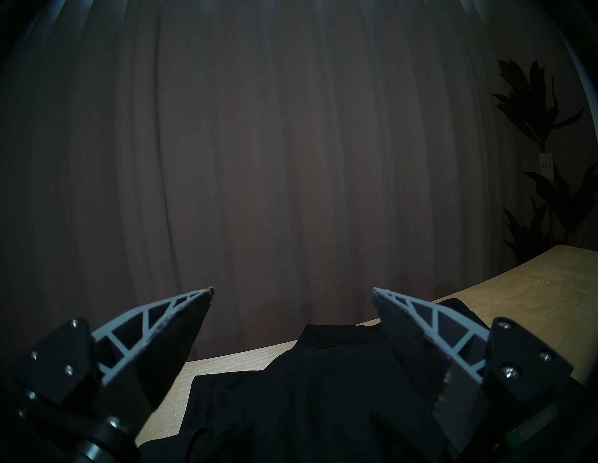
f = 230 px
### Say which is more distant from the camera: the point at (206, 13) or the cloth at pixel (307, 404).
the point at (206, 13)

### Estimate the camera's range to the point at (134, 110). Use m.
0.66 m

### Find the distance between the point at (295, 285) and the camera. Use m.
0.87 m

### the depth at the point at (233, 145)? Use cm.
78 cm

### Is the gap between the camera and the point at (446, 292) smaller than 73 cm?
no

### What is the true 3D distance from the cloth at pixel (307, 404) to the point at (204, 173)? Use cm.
74 cm

